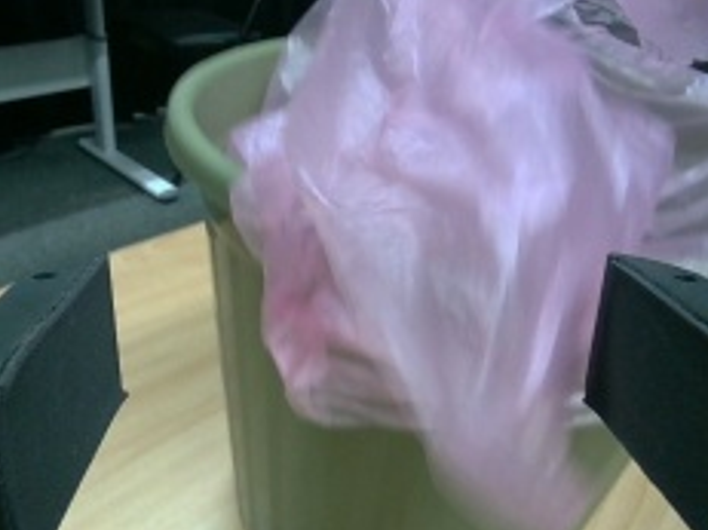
does the point at (697, 317) sit further than 60 mm away from the lens
Format: JSON
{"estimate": true}

Tell me which of the point at (209, 510) and the point at (182, 29) sits nearer to the lens. Format: JSON
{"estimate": "point at (209, 510)"}

What's the camera's distance to the point at (118, 59)? Answer in mm. Format: JSON
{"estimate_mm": 2217}

